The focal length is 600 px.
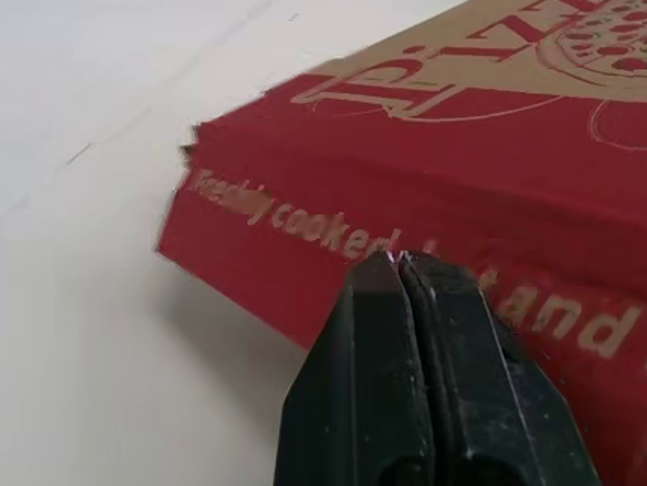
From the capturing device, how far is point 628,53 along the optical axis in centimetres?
14.8

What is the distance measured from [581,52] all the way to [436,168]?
0.08 m

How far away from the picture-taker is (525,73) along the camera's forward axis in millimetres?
152

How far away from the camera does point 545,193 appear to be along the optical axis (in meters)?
0.10

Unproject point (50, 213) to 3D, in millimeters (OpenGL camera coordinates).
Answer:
(-106, 12, -233)

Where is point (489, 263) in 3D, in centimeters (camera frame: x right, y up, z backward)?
(2.7, -0.3, -9.7)

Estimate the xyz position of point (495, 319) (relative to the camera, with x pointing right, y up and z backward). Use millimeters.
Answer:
(23, -10, -81)

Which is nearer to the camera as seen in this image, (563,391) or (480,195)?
(563,391)

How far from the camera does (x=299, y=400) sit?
7.1 centimetres

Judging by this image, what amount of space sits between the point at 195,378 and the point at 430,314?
0.410 feet

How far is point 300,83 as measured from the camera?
0.20 m

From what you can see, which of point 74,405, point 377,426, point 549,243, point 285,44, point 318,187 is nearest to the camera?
point 377,426

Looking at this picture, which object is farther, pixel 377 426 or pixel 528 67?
pixel 528 67

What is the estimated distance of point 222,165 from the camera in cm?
16.6

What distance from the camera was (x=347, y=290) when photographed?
0.269 feet

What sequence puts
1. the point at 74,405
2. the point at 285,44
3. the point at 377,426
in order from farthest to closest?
the point at 285,44
the point at 74,405
the point at 377,426

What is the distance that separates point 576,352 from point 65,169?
225 mm

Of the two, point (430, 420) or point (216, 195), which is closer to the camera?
point (430, 420)

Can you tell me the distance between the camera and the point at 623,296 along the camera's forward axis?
0.08m

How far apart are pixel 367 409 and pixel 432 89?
0.11m

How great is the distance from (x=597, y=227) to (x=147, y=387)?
0.14 meters

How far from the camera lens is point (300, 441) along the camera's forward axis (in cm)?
6.6

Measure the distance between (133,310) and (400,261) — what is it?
0.437ft
